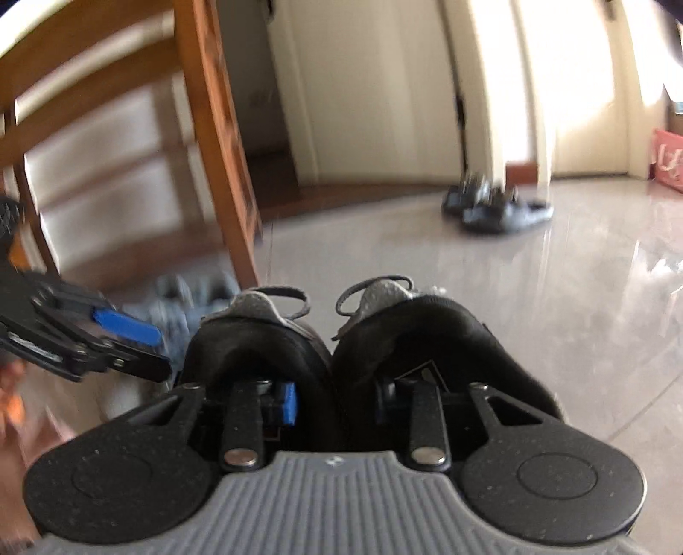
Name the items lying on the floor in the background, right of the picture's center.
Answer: They are a pair of dark shoes or sandals.
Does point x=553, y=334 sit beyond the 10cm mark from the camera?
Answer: Yes
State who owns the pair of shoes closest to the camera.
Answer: The photo doesn't show who owns those shoes, so I can't tell.
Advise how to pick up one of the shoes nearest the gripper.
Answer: Grip the shoe firmly but gently by the heel, using the pull loop if it can be reached, and lift it slowly.
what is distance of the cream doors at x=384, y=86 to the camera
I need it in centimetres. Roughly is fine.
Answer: Close to 93cm.
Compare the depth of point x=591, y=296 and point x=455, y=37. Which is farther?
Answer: That's point x=455, y=37.
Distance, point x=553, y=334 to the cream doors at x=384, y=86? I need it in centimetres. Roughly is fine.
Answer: 99cm
